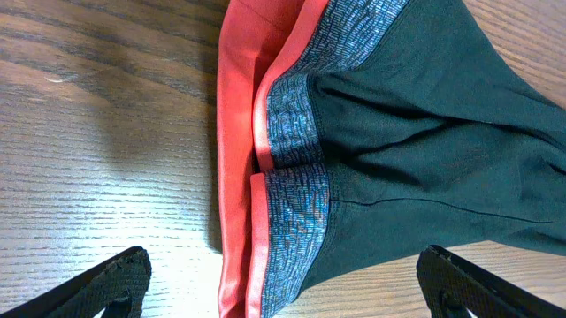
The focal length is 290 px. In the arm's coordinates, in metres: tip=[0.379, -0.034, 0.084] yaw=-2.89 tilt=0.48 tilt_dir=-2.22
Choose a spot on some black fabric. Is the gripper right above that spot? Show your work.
Black fabric: pixel (443, 133)
Spot straight below the gripper: (238, 205)
Offset right in the image ≈ 0.172 m
Offset up in the image ≈ 0.034 m
Image right, in the arm's axes = (cos(yaw), sin(yaw)) = (cos(-2.89), sin(-2.89)) = (-0.969, -0.249)
Image up, in the arm's axes = (-sin(yaw), cos(yaw)) = (0.249, -0.969)
Move = offset right × image right + offset up × image up = 0.172 × (-0.969, -0.249) + 0.034 × (0.249, -0.969) = (-0.158, -0.076) m
New position = tip + move = (0.379, -0.034) + (-0.158, -0.076) = (0.221, -0.110) m
Length of the move = √((-0.158)² + (-0.076)²) = 0.175 m
Lined up (within 0.02 m)? 0.175 ≥ 0.02, so no
